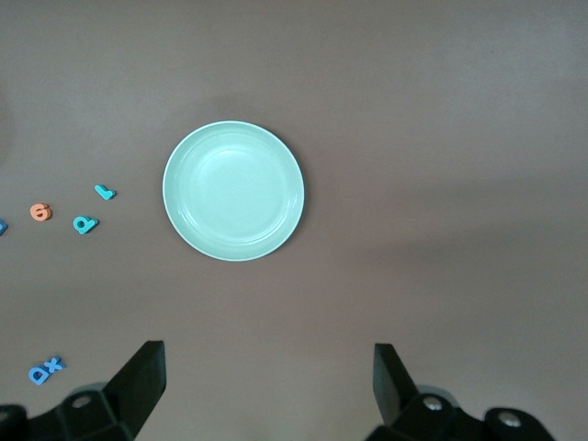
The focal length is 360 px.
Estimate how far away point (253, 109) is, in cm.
49.5
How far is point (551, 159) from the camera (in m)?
0.50
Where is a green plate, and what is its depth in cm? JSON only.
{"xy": [233, 191], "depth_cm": 51.9}
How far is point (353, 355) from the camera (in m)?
0.58
